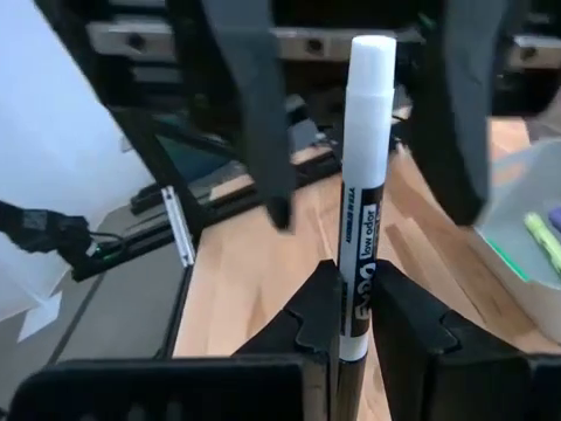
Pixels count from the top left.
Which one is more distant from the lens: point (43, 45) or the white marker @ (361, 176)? Point (43, 45) is the farther one.
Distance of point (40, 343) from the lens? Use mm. That's 2541mm.
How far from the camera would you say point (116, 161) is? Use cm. Looks like 354.4cm.
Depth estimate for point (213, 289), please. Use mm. Roughly 587mm from the viewpoint.
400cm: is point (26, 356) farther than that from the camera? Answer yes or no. no
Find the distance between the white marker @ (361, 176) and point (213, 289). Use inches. Estimated: 21.0in.
